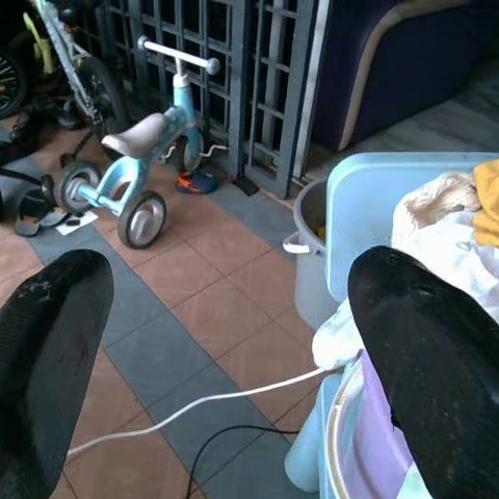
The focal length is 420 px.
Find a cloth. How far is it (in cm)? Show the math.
Position in the image: (447, 194)
Endpoints: (393, 222), (474, 185)
Span in the image = sqrt((474 - 393)**2 + (222 - 185)**2) = 89 px
True span ~ 8.0 cm
Distance = focal length * true span / span in the image = 420 * 8.0 / 89 = 37.8 cm
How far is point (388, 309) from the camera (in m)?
0.084
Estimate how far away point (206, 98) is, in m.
1.364
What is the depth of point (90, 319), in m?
0.087
